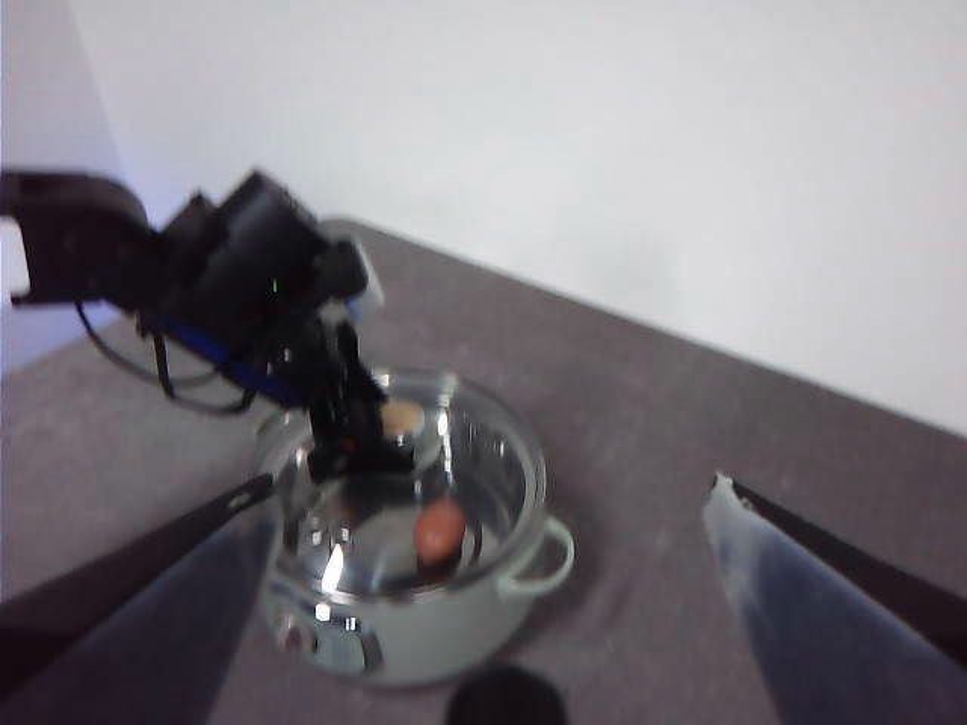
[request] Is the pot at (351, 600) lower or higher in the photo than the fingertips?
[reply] In the photo, the pot at (351, 600) appears lower than the fingertips.
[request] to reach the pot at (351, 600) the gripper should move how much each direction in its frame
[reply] Shift 3.8 inches to the left, 9.6 inches down and 10.0 inches forward.
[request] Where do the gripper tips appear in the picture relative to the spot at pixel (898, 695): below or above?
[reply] The gripper tips appear above the spot at pixel (898, 695) in the picture.
